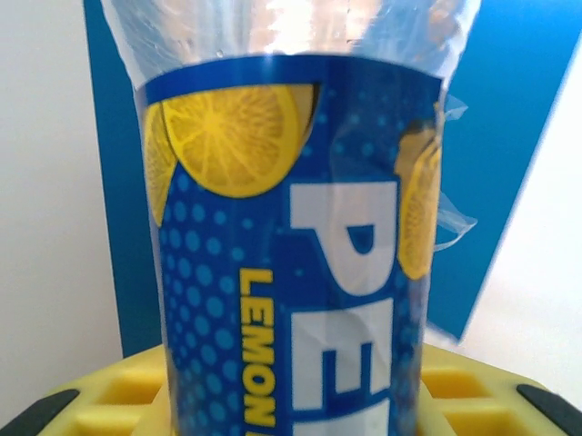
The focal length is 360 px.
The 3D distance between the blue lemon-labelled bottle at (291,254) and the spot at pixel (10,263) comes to 0.243 m.
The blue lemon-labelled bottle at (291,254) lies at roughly 0.046 m from the camera.
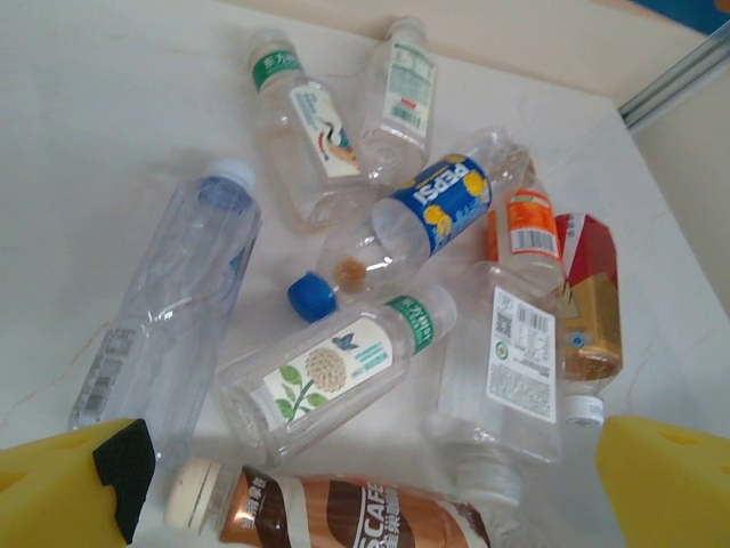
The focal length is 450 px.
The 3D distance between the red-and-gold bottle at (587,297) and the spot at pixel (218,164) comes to 0.294 m.
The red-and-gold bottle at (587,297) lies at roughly 0.357 m from the camera.
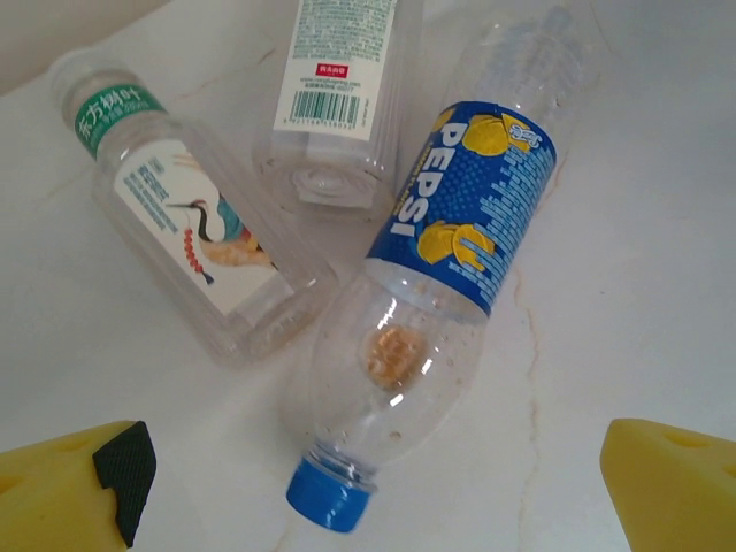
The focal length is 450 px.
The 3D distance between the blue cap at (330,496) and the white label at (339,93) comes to 0.148 m.
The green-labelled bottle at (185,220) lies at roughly 0.170 m from the camera.
